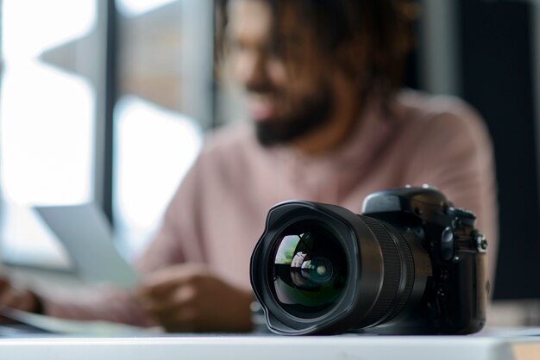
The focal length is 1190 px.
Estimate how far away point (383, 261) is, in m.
0.894
